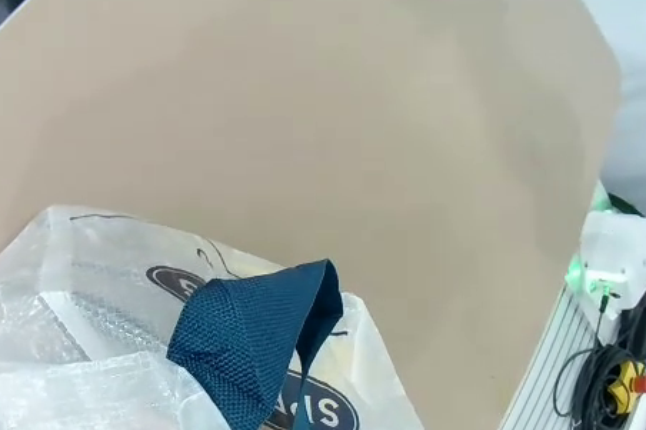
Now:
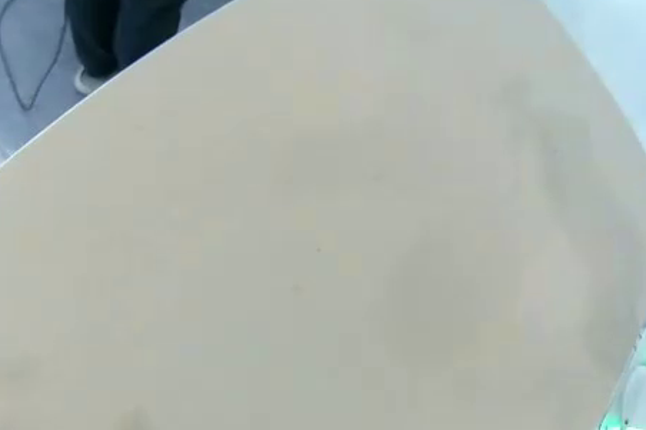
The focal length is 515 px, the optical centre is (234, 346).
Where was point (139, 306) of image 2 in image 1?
[131, 203]
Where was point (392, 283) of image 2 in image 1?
[377, 148]
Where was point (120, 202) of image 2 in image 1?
[93, 95]
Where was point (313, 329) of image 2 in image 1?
[309, 202]
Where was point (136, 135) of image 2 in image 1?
[98, 22]
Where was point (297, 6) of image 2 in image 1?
out of view
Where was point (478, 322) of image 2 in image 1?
[459, 179]
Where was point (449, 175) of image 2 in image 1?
[417, 36]
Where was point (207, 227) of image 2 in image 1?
[190, 110]
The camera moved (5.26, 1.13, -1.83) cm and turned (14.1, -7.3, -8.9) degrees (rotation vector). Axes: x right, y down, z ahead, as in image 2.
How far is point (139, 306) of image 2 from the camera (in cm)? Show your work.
Same point in image 1: (131, 203)
Lens distortion: small
With the camera's turn undone = (131, 203) rotated by (-14.1, 7.3, 8.9) degrees = (213, 326)
Parallax in x = 213 - 139 = 74 px
Pixels from centre = 213 - 234 = -21 px
Depth = (focal length · move right - pixels from centre · move ahead) / parallax = (515 · 5.26 - (-21) · (-1.83)) / 74 = (2708.9 - 38.43) / 74 = 2670.47 / 74 = 36.1 cm
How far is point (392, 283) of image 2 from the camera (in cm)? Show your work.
Same point in image 1: (377, 148)
Lens distortion: too large to triangulate
Depth by eye ≈ 42.1 cm
